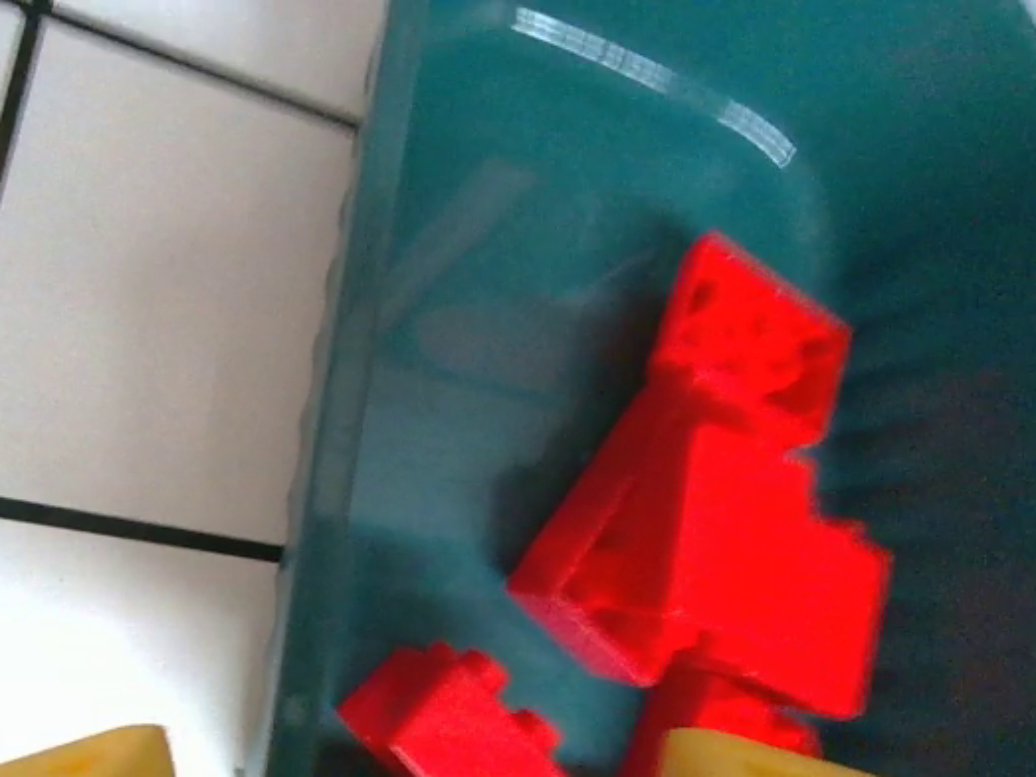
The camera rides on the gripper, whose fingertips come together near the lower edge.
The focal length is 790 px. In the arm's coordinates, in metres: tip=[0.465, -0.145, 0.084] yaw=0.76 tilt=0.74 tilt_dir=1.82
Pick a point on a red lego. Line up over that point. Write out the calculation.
Red lego: at (428, 714)
Going straight down, the gripper lands at: (271, 704)
Offset right in the picture ≈ 0.019 m
Offset up in the picture ≈ 0.001 m
Picture right, in the arm's axes = (cos(yaw), sin(yaw)) = (cos(0.76), sin(0.76)) = (0.725, 0.689)
Picture up, in the arm's axes = (-sin(yaw), cos(yaw)) = (-0.689, 0.725)
Move = offset right × picture right + offset up × picture up = 0.019 × (0.725, 0.689) + 0.001 × (-0.689, 0.725) = (0.013, 0.014) m
Target = tip + move = (0.465, -0.145) + (0.013, 0.014) = (0.478, -0.131) m
Distance to move = √(0.013² + 0.014²) = 0.019 m
Already lined up (within 0.02 m)? 0.019 < 0.02, so yes
